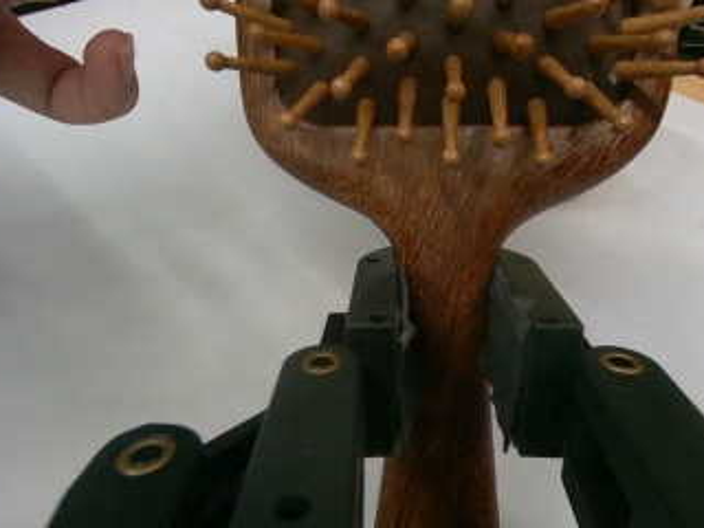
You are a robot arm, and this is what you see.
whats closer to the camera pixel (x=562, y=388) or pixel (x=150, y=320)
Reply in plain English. The closer one is pixel (x=562, y=388).
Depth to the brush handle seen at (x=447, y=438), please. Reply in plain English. Maybe 82 millimetres.
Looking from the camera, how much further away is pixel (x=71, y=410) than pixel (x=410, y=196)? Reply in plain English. 116 millimetres farther.
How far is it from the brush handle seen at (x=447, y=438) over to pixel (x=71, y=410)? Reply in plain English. 174 millimetres or so.
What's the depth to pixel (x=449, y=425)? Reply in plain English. Around 82 millimetres.
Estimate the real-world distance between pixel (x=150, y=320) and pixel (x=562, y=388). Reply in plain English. About 198 millimetres.
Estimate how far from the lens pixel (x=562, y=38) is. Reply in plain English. It's roughly 77 millimetres from the lens.
